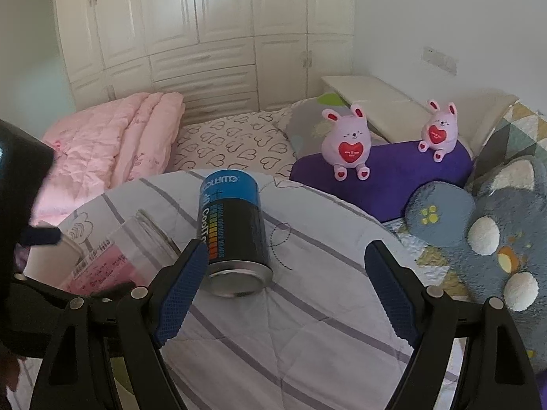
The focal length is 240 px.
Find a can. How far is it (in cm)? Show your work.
Pixel: (231, 231)
Edge pixels: (198, 235), (264, 231)
Size in the image = √((264 - 198)² + (235 - 231)²) = 66 px
Real size ≈ 5.5 cm
Depth = focal length · real size / size in the image = 240 · 5.5 / 66 = 20.0 cm
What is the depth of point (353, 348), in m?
0.155
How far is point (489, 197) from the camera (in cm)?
45.5
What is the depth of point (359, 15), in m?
1.440
